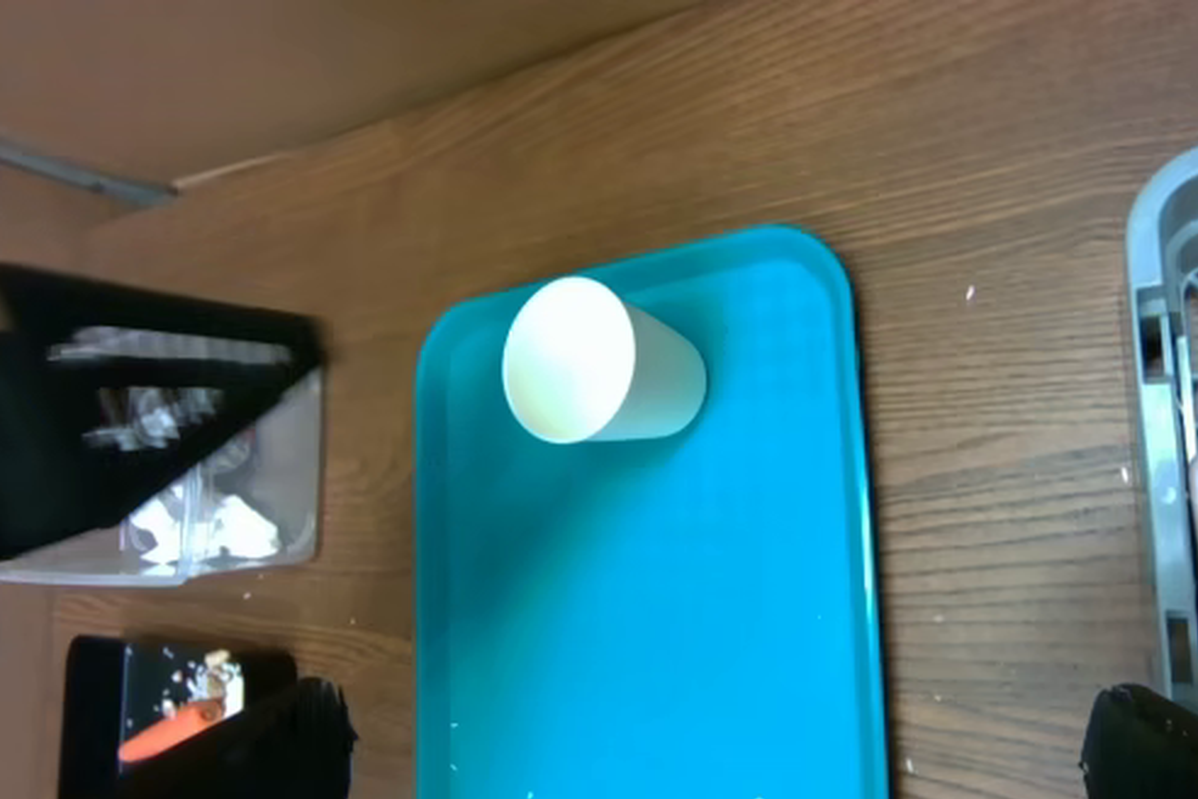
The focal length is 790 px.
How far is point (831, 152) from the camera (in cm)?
39.9
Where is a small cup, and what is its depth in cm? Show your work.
Position in the image: (602, 369)
Edges: (505, 360), (700, 360)
Size in pixels = 700 − 505 = 195 px
Real size ≈ 9.5 cm
Distance = focal length × real size / size in pixels = 790 × 9.5 / 195 = 38.5 cm
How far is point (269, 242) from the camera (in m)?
0.649
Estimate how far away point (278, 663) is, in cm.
59.0
